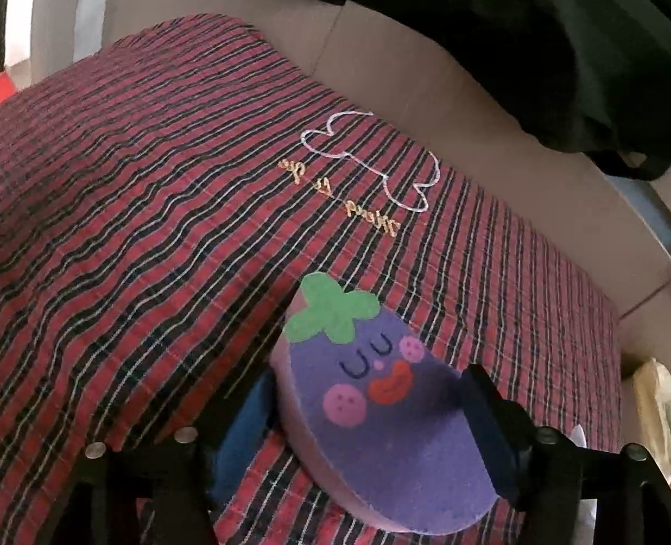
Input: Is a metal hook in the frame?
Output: no
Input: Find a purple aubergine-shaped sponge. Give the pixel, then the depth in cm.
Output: (393,428), 9.4 cm
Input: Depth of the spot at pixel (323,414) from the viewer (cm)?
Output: approximately 9.1 cm
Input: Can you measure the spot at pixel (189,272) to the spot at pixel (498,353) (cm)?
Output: approximately 17.0 cm
